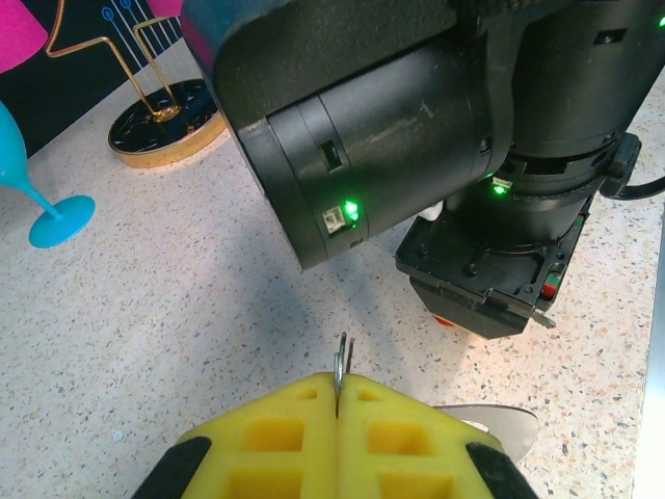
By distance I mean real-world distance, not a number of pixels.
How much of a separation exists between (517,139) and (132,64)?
69.5 centimetres

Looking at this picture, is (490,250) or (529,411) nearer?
(490,250)

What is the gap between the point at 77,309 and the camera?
0.35m

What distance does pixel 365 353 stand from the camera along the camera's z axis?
10.50 inches

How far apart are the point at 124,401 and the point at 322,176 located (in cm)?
27.9

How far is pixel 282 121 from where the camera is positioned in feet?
0.25

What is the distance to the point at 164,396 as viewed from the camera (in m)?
0.28

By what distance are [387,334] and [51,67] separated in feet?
1.93

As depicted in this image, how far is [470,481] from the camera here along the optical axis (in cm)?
5.5

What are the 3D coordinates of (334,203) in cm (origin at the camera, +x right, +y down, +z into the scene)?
(0.0, -0.9, 8.4)

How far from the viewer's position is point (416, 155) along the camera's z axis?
0.09m

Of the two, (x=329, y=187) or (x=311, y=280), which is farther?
(x=311, y=280)

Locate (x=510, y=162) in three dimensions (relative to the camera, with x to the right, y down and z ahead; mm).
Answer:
(58, -28, 132)

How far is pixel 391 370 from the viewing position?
255 millimetres

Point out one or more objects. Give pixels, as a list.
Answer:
- keyring (340, 357)

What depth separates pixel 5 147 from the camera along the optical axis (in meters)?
0.35

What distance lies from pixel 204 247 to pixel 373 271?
157 millimetres

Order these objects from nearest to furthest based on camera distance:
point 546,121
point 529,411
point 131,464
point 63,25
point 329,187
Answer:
1. point 329,187
2. point 546,121
3. point 529,411
4. point 131,464
5. point 63,25
